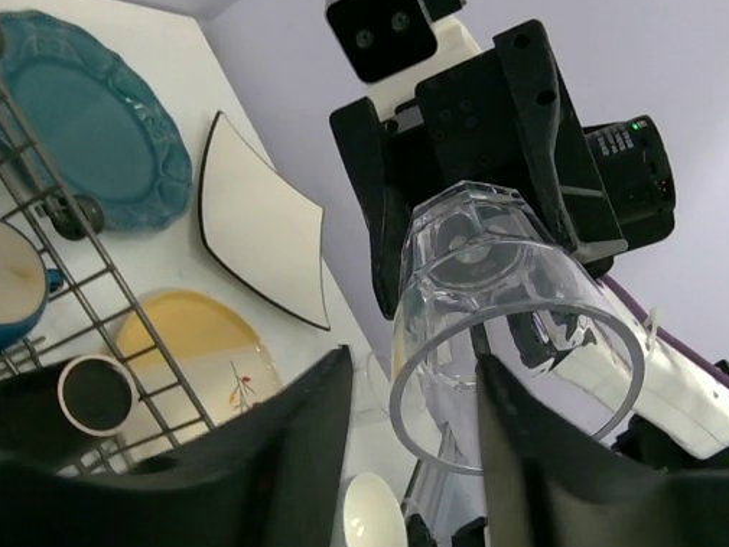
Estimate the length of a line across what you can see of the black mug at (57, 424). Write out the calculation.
True size ≈ 5.7 cm
Edge pixels: (40, 368), (69, 461)
Size in the image = √((69 - 40)² + (461 - 368)²) = 97 px
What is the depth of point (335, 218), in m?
0.856
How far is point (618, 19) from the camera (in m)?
0.713
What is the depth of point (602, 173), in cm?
29.8
